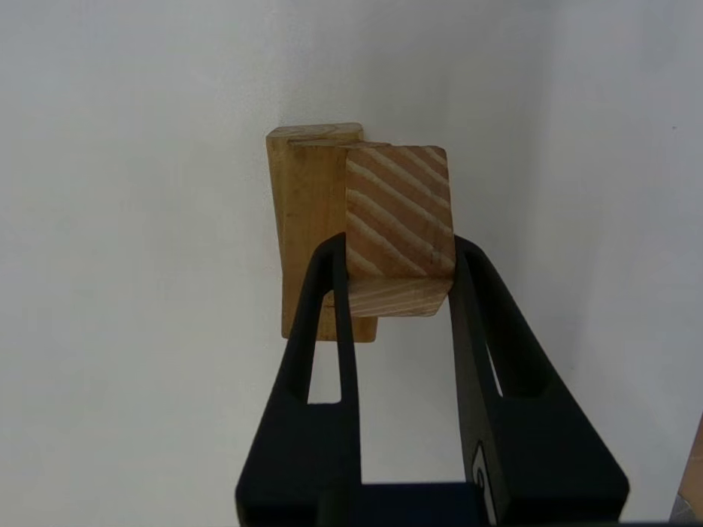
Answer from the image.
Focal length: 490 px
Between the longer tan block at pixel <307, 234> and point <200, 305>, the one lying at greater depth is point <200, 305>.
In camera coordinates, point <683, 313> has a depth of 19.3cm.
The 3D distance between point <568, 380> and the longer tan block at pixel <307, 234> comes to 13.7cm.
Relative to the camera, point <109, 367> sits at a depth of 20.0cm.
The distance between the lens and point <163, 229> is 17.9cm.
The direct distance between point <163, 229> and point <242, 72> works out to 6.3cm.
